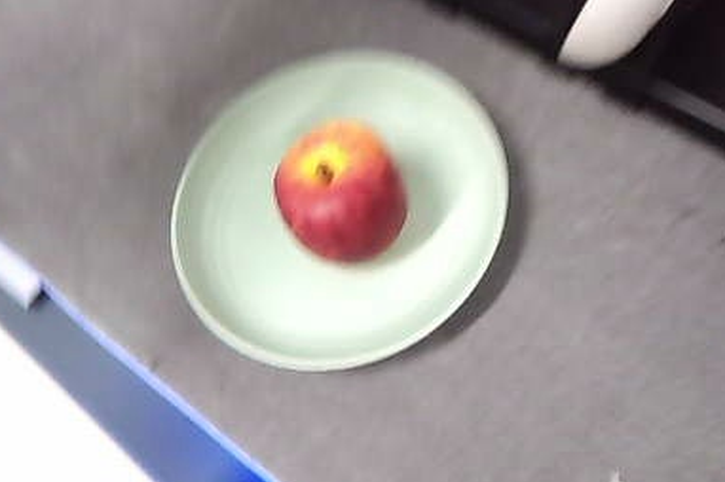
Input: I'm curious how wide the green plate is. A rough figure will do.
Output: roughly 206mm
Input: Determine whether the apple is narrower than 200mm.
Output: yes
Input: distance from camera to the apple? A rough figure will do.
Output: I'd say 450mm.
